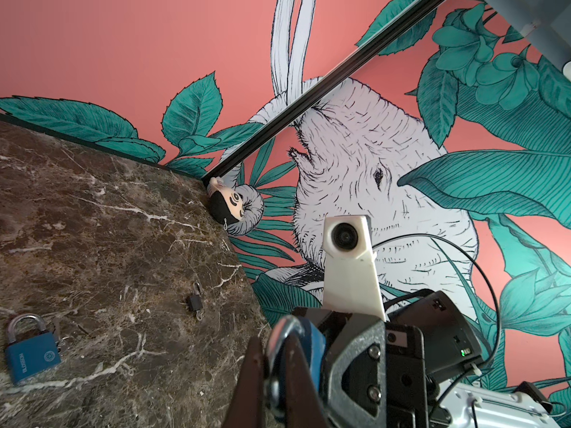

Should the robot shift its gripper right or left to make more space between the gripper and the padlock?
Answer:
right
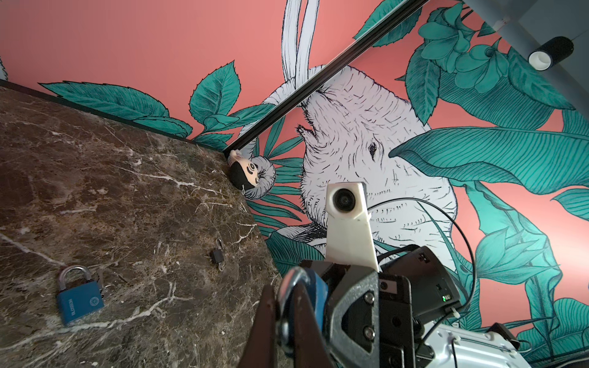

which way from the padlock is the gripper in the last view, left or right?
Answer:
right
